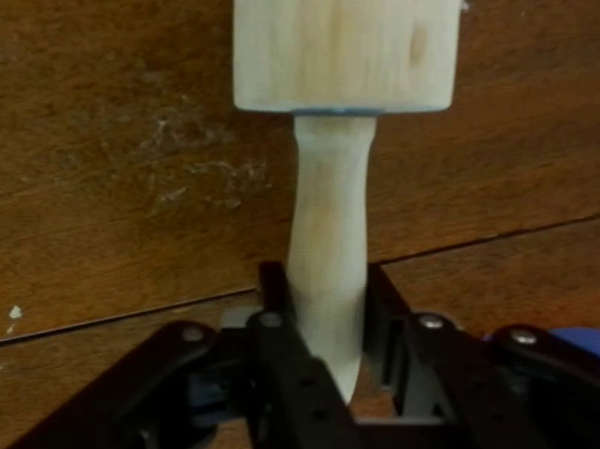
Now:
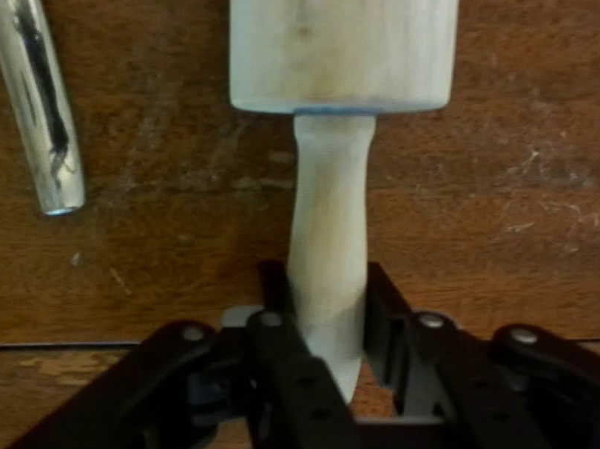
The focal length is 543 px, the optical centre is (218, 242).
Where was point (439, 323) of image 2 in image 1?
on the gripper
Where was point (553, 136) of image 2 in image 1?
[175, 102]
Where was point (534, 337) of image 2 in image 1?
on the gripper
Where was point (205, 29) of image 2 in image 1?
out of view
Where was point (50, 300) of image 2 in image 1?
out of view
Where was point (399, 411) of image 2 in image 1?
on the gripper
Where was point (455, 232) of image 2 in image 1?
[110, 213]
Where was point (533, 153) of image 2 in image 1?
[160, 123]
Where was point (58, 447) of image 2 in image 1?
on the gripper
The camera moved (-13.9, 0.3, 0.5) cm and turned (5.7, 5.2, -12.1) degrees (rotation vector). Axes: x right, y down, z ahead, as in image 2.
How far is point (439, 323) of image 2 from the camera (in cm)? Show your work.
In image 1: it moves with the camera, so can't triangulate
Estimated depth: about 12.7 cm
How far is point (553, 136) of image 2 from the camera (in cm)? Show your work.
In image 1: (175, 102)
Lens distortion: small
Without the rotation = (175, 102) rotated by (-5.7, -5.2, 12.1) degrees = (151, 146)
Disparity in x = 151 - 553 = -402 px
Pixels from centre = 151 - 218 = -67 px
Depth = (focal length * move right - pixels from centre * move ahead) / disparity = (543 * (-13.9) - (-67) * 0.5) / (-402) = (-7547.7 - (-33.5)) / (-402) = -7514.2 / (-402) = 18.7 cm
